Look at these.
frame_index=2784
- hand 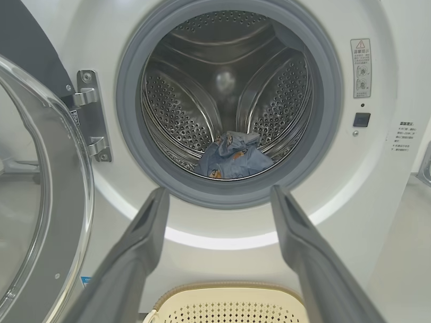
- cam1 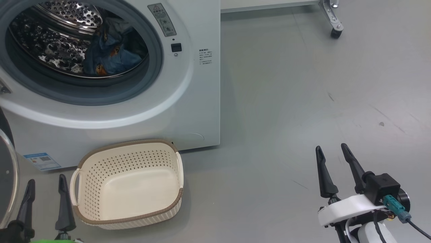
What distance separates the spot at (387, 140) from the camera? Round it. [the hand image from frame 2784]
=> 34 centimeters
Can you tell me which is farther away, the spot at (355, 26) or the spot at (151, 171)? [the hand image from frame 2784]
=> The spot at (151, 171)
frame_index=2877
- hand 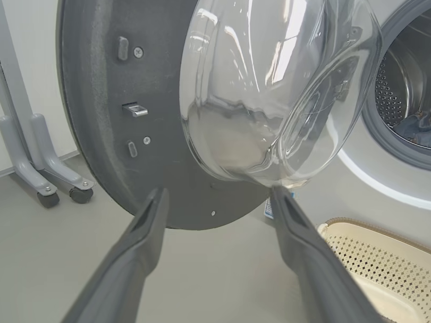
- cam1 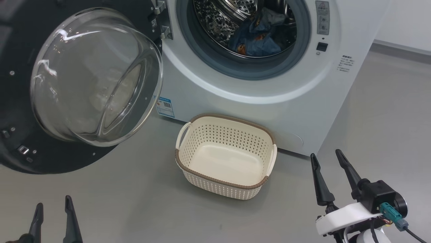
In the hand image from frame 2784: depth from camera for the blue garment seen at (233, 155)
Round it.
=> 50 centimeters
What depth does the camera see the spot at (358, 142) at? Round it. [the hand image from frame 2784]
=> 35 centimeters
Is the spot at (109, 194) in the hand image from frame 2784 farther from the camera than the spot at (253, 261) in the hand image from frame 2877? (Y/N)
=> N
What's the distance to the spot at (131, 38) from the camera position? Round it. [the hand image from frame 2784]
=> 31 centimeters
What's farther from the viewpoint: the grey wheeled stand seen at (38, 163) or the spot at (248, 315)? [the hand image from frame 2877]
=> The grey wheeled stand seen at (38, 163)
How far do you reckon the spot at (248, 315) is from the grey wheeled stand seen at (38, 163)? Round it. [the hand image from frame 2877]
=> 72 centimeters
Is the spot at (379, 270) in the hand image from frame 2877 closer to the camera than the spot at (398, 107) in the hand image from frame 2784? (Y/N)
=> N
